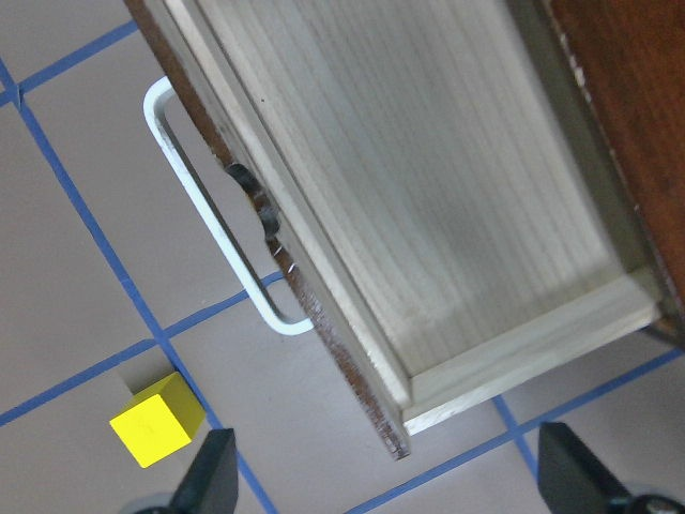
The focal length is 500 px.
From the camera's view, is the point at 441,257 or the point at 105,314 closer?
the point at 441,257

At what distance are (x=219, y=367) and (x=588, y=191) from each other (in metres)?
0.338

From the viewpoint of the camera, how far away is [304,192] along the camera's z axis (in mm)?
305

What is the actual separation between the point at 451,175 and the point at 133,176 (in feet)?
0.910

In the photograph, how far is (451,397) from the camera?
29.3 cm

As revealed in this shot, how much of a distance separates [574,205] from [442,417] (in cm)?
15.3

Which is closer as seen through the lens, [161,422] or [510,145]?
[510,145]

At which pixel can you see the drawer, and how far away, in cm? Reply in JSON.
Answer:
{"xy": [429, 215], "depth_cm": 30.9}

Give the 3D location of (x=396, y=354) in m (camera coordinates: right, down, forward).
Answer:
(0.032, 0.064, 0.322)

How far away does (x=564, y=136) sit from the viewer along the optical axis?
300mm

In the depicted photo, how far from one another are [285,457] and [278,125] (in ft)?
1.053

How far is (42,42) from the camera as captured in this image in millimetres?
402

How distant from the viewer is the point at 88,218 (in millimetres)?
430

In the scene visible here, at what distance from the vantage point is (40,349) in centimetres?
45.0

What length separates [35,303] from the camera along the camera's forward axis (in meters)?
0.443

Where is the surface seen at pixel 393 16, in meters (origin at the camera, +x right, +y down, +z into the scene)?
(0.027, -0.140, 0.289)

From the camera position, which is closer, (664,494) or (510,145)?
(510,145)

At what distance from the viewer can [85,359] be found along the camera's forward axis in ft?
1.483
